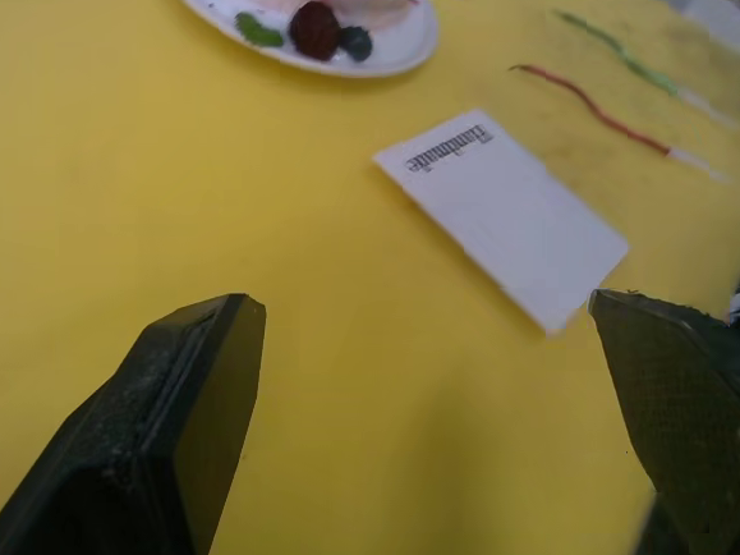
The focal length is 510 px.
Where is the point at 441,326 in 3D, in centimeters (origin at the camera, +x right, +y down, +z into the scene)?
(2.2, 1.5, 15.7)

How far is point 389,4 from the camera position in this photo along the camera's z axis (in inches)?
7.96

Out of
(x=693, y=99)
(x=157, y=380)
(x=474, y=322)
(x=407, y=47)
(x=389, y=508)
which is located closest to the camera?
(x=157, y=380)

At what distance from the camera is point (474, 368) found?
15.1 cm

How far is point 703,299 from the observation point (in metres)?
0.213

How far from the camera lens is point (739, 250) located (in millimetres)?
245

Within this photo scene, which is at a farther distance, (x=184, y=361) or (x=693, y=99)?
(x=693, y=99)

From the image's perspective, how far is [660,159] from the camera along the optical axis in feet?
0.886

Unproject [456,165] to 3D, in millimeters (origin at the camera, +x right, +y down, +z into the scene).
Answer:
(33, -43, 192)

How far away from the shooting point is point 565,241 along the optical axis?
190mm

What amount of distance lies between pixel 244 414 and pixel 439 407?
0.068 meters

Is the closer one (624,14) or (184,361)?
(184,361)

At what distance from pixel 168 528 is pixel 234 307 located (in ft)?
0.112

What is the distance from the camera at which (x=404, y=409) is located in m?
0.136

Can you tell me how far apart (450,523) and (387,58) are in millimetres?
173

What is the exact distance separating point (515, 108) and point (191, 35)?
0.152 meters

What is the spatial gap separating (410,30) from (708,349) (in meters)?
0.198

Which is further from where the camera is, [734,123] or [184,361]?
[734,123]

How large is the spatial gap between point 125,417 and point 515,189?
0.553 ft

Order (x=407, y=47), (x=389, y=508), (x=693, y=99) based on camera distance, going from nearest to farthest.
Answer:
(x=389, y=508) < (x=407, y=47) < (x=693, y=99)

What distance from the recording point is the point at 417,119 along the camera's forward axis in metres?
0.215

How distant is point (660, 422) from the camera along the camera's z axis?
0.259 ft

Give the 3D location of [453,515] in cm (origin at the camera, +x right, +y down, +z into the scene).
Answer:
(2.0, 5.9, 12.5)
